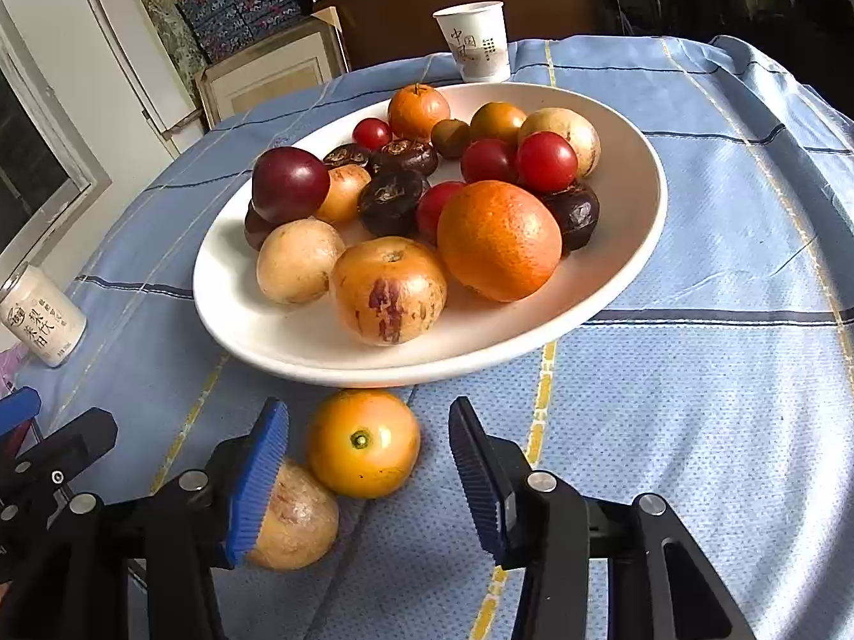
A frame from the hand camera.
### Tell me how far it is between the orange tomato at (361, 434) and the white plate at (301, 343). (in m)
0.072 metres

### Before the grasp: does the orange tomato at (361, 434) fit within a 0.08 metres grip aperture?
yes

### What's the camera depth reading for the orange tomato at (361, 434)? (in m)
0.107 metres

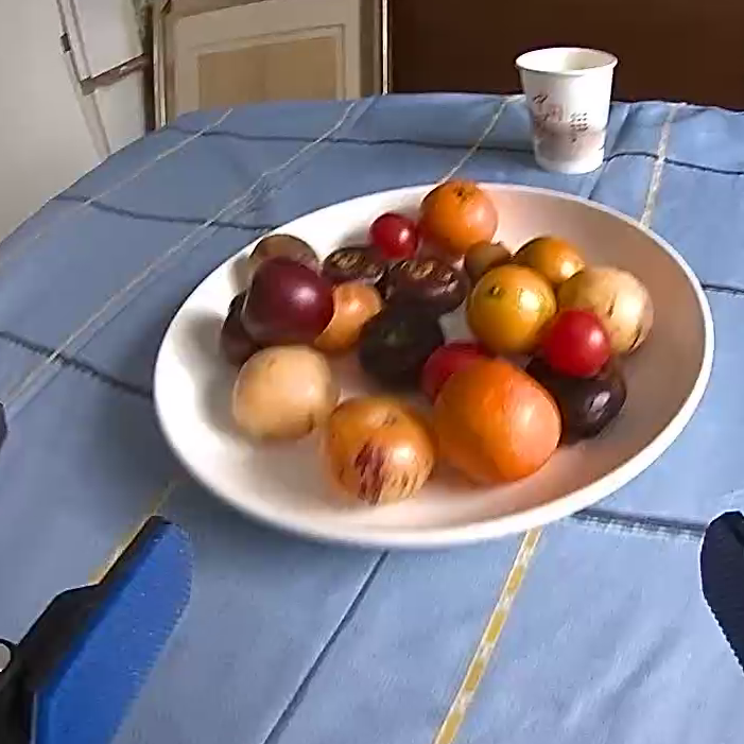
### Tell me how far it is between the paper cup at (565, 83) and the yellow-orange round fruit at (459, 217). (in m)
0.153 metres

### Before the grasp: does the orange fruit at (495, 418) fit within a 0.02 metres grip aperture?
no

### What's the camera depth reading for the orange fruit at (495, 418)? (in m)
0.224 metres

